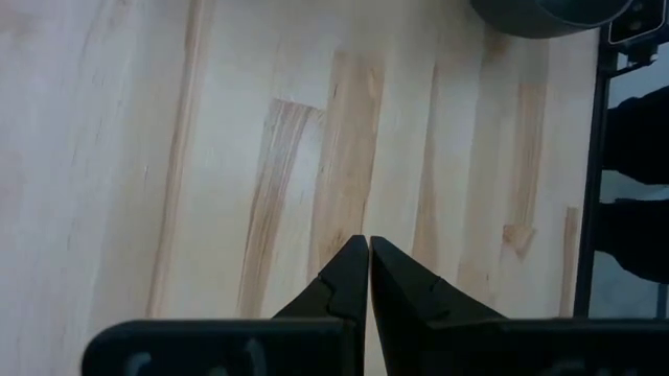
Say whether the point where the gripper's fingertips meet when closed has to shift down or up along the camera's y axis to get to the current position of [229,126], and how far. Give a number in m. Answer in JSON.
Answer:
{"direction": "up", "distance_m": 0.064}

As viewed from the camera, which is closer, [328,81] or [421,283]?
[421,283]

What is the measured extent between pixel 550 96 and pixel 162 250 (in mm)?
359

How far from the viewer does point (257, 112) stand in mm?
239

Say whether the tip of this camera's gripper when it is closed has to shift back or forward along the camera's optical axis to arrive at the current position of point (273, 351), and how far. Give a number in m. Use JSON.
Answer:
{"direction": "back", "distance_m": 0.075}

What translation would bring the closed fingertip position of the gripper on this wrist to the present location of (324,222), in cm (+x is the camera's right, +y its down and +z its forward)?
(-2.0, 0.5, 14.4)

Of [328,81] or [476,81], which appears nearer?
[328,81]

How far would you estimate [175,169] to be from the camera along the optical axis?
0.222m

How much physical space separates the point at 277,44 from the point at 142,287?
189 millimetres

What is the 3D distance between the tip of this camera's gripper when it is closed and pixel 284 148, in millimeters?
151

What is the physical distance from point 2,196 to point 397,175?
0.839 feet

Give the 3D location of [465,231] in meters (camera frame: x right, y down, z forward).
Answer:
(0.111, 0.035, 0.292)

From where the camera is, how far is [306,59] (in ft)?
0.819

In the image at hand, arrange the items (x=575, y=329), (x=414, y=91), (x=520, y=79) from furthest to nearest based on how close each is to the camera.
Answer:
1. (x=520, y=79)
2. (x=414, y=91)
3. (x=575, y=329)

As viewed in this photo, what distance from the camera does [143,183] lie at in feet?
0.710

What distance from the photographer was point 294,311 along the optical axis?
0.197 ft

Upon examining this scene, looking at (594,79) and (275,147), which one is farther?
(594,79)

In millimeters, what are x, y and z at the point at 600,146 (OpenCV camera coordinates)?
(267, -45, 340)

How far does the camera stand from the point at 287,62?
0.805 feet

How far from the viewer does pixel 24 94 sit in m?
0.198

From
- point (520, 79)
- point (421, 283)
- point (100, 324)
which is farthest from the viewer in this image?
point (520, 79)

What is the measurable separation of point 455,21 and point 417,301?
29.4 cm

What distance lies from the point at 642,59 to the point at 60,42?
470 mm

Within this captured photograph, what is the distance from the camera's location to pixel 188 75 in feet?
0.738

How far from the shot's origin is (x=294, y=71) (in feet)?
0.810

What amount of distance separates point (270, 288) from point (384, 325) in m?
0.172

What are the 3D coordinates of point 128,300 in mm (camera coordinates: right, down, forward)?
(-133, 69, 214)
